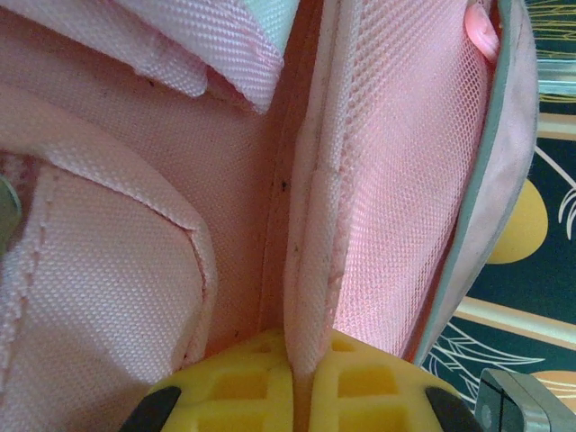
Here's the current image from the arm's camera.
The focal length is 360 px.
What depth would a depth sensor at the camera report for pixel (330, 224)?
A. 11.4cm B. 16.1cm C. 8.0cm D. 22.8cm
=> C
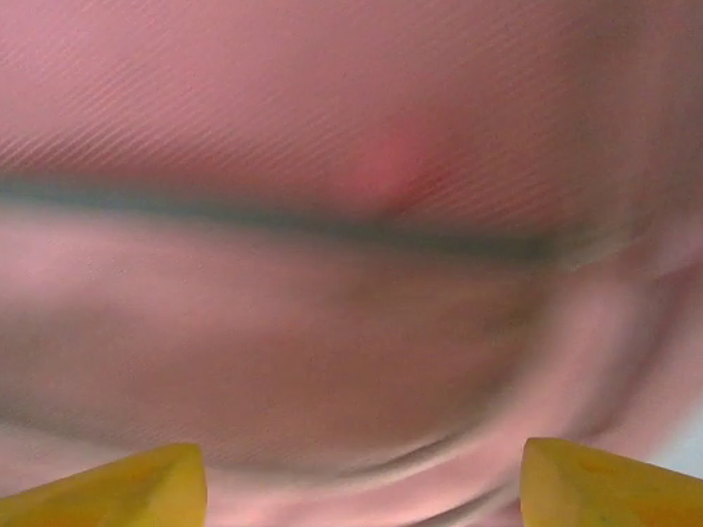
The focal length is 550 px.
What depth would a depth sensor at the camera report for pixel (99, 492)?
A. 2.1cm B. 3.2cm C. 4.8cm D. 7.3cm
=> D
